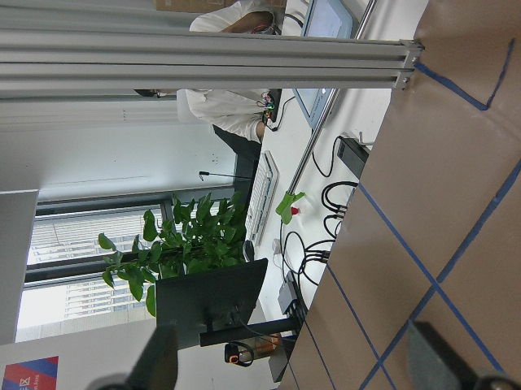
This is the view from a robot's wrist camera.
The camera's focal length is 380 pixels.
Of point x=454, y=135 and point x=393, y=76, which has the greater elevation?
point x=393, y=76
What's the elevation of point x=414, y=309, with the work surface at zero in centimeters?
0.0
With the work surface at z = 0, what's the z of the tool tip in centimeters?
34.9
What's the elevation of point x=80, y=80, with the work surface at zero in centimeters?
45.0
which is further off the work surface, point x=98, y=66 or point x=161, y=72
point x=98, y=66
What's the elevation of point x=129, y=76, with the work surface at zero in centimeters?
39.8
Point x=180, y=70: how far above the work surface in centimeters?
34.0
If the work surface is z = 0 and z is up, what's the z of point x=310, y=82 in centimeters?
16.7
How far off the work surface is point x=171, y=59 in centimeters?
35.0
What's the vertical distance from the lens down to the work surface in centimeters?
40.5
